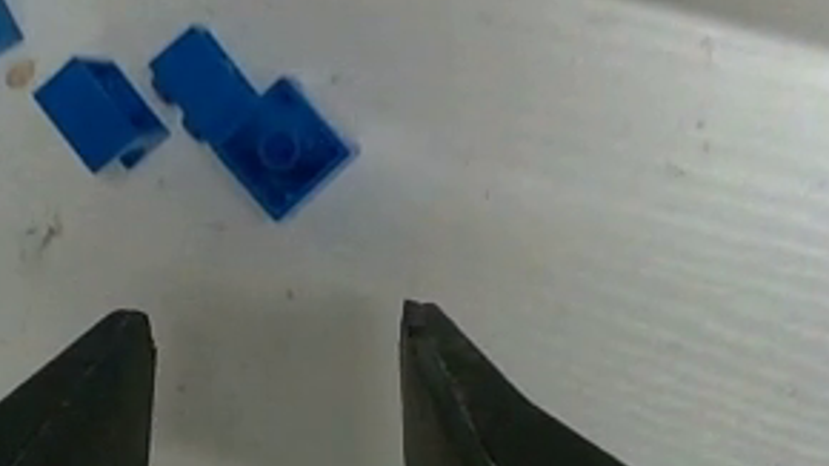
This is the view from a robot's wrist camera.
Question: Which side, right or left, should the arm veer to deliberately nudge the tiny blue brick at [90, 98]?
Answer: Left

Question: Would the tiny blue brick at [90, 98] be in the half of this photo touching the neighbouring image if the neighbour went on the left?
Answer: Yes

